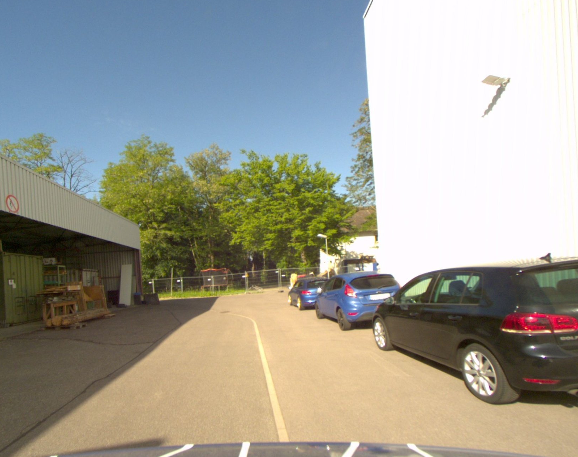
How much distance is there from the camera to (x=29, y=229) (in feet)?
56.5

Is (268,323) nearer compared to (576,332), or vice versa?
(576,332)

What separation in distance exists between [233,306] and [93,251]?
37.4 ft

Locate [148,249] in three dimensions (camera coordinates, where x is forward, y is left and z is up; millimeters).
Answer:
(31511, 14555, -2055)

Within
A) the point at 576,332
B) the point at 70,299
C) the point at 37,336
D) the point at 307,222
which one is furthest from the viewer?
the point at 307,222

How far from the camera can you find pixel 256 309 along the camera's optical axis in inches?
626

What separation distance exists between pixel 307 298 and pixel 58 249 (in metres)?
18.8

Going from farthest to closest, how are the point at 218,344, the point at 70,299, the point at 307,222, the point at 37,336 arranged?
the point at 307,222
the point at 70,299
the point at 37,336
the point at 218,344

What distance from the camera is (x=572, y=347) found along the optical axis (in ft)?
9.93

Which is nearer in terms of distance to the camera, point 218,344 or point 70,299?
point 218,344

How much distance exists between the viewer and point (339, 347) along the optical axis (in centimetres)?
704

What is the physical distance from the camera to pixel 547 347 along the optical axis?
3.02 metres

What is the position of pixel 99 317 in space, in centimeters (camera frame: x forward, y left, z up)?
(1202, 788, -358)

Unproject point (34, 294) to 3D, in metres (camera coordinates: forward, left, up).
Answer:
(12.33, 11.04, -2.74)

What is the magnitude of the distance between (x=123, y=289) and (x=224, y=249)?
23.4 metres

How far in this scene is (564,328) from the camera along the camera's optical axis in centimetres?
303

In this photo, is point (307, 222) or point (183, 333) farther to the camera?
point (307, 222)

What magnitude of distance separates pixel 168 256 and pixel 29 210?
74.0 feet

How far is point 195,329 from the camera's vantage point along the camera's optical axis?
32.8 ft

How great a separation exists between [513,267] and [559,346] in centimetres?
713

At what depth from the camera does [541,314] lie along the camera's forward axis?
124 inches

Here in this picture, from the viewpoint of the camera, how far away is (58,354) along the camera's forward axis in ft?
22.1

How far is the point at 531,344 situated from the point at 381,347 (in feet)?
10.2
